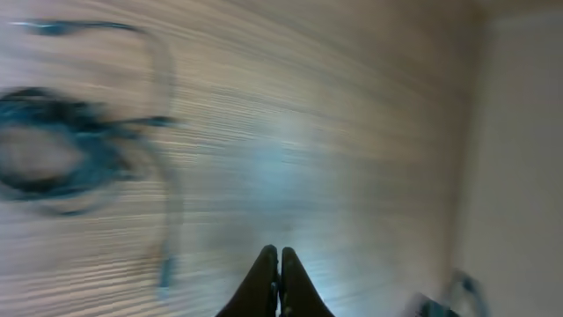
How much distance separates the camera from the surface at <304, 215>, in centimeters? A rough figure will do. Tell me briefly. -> Around 42 cm.
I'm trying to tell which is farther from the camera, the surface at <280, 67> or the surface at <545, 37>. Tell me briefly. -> Looks like the surface at <545, 37>.
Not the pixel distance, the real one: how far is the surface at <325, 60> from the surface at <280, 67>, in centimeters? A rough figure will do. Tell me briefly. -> roughly 8 cm
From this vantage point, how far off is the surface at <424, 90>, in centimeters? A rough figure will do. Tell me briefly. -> 58 cm from the camera.
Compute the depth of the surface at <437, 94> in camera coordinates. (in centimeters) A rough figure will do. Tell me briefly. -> Maybe 62 cm.
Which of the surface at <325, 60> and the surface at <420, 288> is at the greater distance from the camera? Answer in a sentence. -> My answer is the surface at <420, 288>.
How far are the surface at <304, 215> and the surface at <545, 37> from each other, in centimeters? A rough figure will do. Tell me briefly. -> Straight line: 71 cm.
